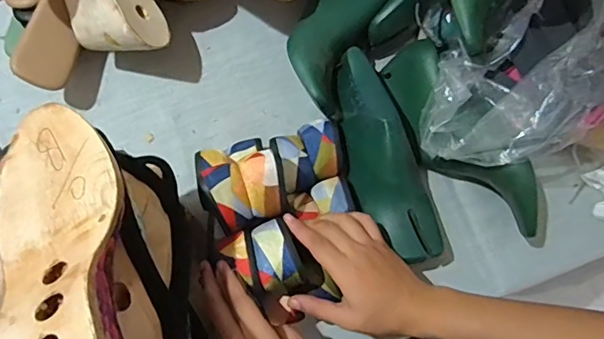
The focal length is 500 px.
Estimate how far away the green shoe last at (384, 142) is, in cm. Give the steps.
Endpoints: (346, 51), (422, 263)
True size ≈ 23.0 cm
Apparent size = √((422 - 346)² + (263 - 51)²) = 225 px
Distance = focal length · true size / apparent size = 500 · 23.0 / 225 = 51.1 cm
